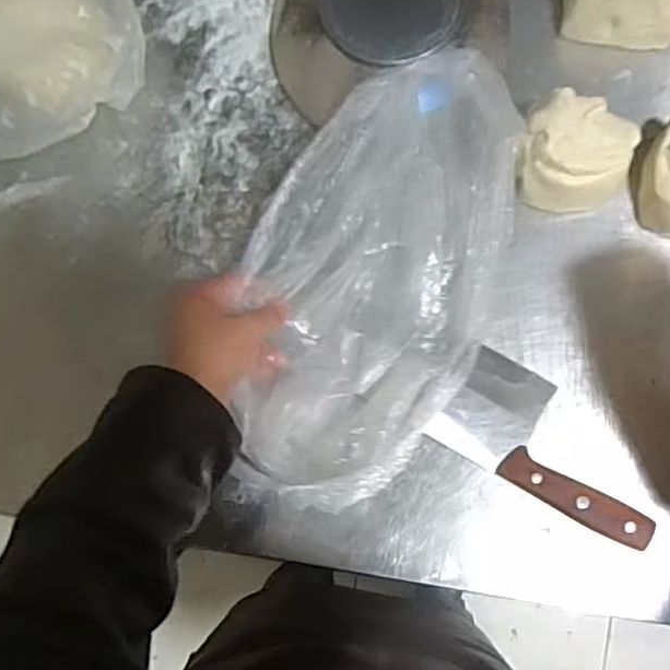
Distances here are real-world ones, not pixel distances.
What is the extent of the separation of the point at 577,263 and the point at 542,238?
3.7 cm

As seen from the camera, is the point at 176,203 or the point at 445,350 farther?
the point at 176,203

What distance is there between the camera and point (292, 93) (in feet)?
2.004

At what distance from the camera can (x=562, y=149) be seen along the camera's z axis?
21.15 inches

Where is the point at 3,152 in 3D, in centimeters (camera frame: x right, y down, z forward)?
(-24.9, -13.0, 56.1)

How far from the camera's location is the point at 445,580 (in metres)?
0.528

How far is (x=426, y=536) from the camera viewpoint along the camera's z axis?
0.537 metres

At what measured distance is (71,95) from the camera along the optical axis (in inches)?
22.57

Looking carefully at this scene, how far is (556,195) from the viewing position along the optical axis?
0.553 m

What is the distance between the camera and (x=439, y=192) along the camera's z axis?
1.793 feet

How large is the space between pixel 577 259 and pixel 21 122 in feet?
1.474

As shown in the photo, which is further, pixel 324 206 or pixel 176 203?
pixel 176 203

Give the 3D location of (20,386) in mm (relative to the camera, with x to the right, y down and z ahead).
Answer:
(-267, 51, 598)

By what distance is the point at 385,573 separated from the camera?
53.3cm

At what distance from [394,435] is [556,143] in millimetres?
252

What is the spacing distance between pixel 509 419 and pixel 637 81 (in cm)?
30.2

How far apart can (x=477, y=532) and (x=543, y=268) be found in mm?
226

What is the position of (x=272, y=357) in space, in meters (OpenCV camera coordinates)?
(-0.046, 0.024, 0.528)

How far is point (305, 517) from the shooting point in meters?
0.547

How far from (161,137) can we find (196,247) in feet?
0.321
